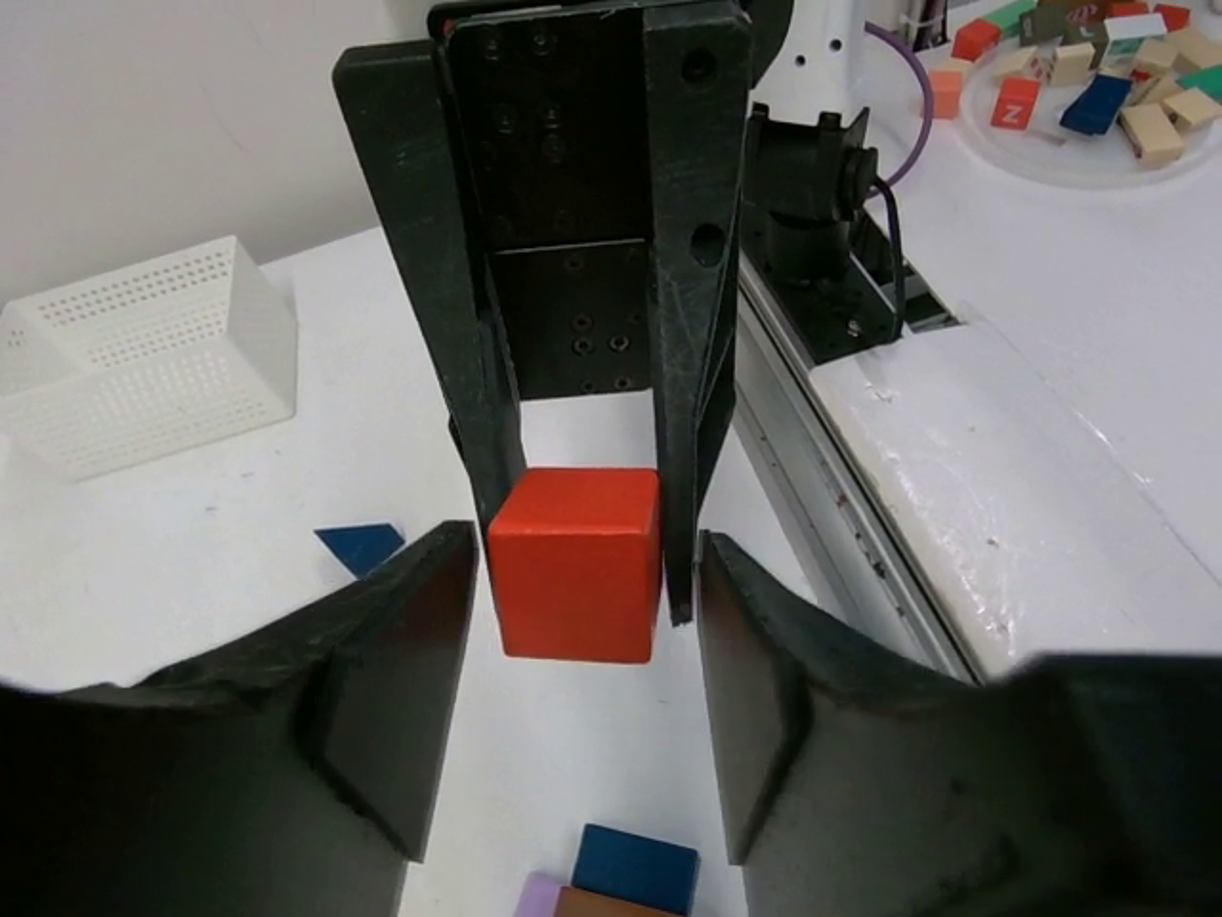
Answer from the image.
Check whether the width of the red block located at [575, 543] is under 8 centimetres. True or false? True.
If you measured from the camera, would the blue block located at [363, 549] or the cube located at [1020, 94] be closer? The blue block.
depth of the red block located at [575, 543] 13.7 centimetres.
